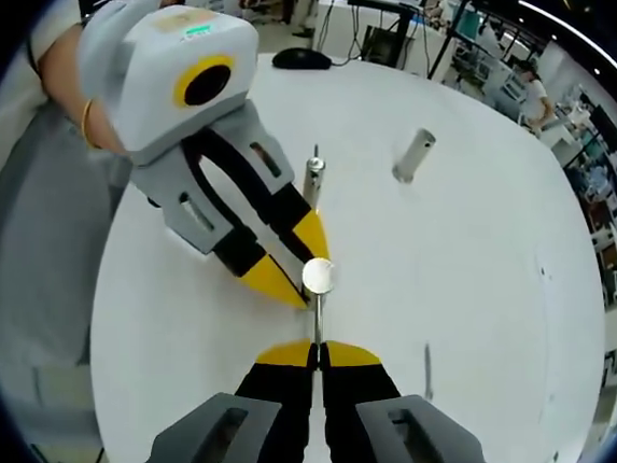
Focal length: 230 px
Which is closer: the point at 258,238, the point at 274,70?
point at 258,238

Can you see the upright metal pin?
yes

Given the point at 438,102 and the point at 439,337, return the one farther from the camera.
point at 438,102

